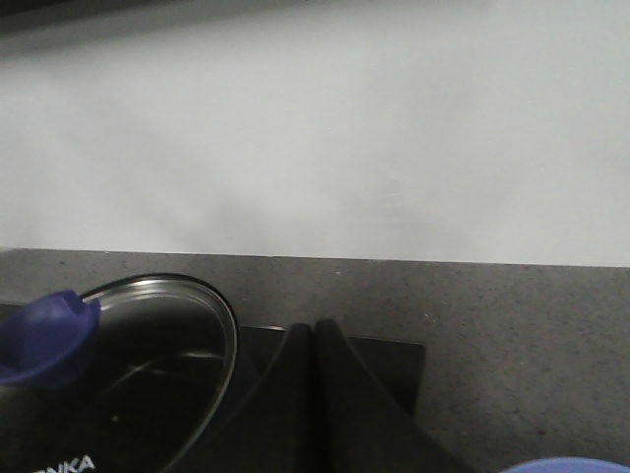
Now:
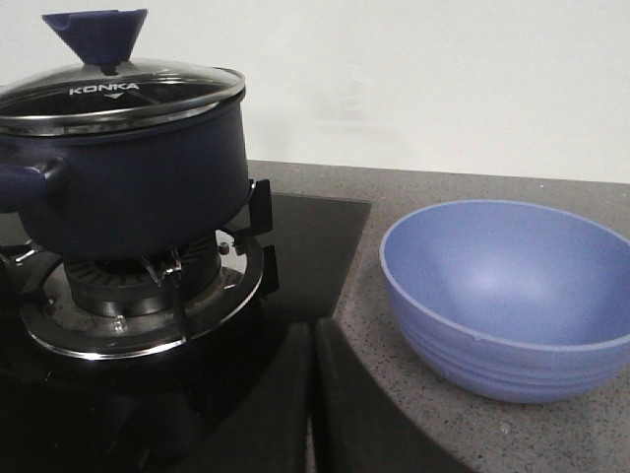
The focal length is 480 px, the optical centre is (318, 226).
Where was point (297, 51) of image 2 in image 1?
[311, 157]
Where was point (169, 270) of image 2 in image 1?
out of view
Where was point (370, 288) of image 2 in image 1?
out of view
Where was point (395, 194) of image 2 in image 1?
[453, 322]
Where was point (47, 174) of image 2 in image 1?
out of view
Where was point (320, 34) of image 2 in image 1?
[334, 137]
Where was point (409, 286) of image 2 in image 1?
out of view
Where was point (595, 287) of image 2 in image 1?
out of view
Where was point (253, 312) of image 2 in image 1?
out of view
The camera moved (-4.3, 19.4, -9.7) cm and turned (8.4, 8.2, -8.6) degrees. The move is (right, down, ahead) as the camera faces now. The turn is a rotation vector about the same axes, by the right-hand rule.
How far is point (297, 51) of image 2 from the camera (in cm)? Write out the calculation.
Same point in image 1: (311, 157)
Lens distortion: small
Corrected for the turn = (311, 157) rotated by (-8.4, -8.2, 8.6) degrees = (247, 222)
Shift in y = 222 - 51 = 171 px
Pixels from centre = 222 - 226 = -4 px
Depth = (focal length · move down - pixels from centre · move ahead) / shift = (480 · 19.4 - (-4) · (-9.7)) / 171 = (9312 - 38.8) / 171 = 9273.2 / 171 = 54.2 cm
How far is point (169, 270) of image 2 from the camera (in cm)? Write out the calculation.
Same point in image 1: out of view, so can't triangulate
Estimated depth ≈ 30.0 cm
